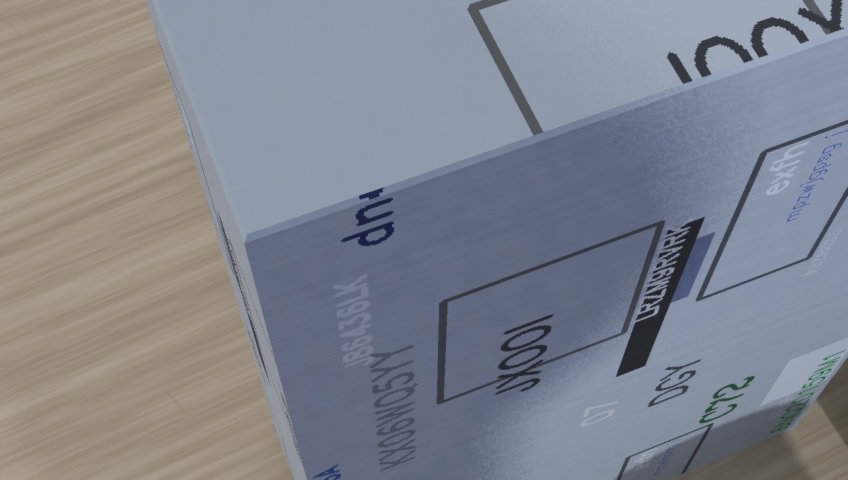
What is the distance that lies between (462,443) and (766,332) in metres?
0.081

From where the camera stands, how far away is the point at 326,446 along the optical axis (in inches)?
10.09

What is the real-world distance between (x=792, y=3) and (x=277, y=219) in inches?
3.37

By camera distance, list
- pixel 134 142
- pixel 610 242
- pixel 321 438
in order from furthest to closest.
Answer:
1. pixel 134 142
2. pixel 321 438
3. pixel 610 242

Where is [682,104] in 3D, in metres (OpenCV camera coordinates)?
(0.039, -0.020, 0.190)

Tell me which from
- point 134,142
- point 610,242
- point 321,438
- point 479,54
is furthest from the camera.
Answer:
point 134,142

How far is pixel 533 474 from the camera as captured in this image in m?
0.336

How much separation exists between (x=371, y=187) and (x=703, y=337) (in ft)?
0.453

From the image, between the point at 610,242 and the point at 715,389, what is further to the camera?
the point at 715,389

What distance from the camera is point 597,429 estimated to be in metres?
0.323

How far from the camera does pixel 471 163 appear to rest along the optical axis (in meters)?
0.181

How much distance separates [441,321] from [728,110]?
63 mm

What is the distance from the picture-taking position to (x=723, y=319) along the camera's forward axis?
0.940 ft

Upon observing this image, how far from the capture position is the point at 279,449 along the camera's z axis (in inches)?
16.14

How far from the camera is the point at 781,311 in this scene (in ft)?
0.979

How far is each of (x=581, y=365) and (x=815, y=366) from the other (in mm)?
110

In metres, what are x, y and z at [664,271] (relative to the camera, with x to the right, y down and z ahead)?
(0.047, 0.006, 0.246)

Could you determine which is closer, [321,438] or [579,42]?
[579,42]

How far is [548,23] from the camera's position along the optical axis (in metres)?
0.192

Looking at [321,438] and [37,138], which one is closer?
[321,438]

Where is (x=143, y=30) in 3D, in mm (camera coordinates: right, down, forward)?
(-108, -81, 490)

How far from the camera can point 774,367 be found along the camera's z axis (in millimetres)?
339

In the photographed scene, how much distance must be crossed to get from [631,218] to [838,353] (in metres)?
0.160
